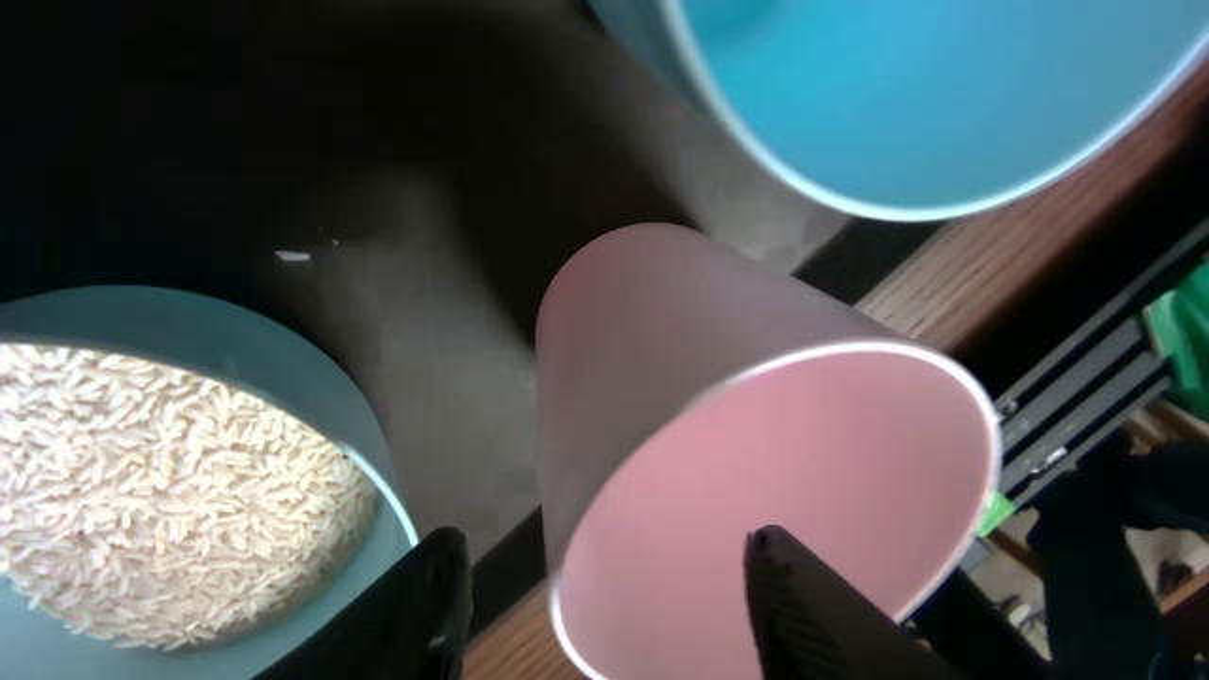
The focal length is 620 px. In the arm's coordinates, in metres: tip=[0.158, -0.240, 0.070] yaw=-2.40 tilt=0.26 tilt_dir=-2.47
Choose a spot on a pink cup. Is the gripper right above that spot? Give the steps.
Pink cup: pixel (749, 412)
Spot straight below the gripper: (532, 338)
Gap right in the picture ≈ 0.048 m
Gap up in the picture ≈ -0.010 m
Picture right, in the arm's axes = (cos(yaw), sin(yaw)) = (cos(-2.40), sin(-2.40)) = (-0.737, -0.675)
Picture up, in the arm's axes = (-sin(yaw), cos(yaw)) = (0.675, -0.737)
Move = gap right * picture right + gap up * picture up = 0.048 * (-0.737, -0.675) + (-0.010) * (0.675, -0.737) = (-0.042, -0.025) m
New position = tip + move = (0.158, -0.240) + (-0.042, -0.025) = (0.116, -0.265) m
Distance to move = sqrt((-0.042)^2 + (-0.025)^2) = 0.049 m
Lined up (within 0.02 m)? 0.049 >= 0.02, so no
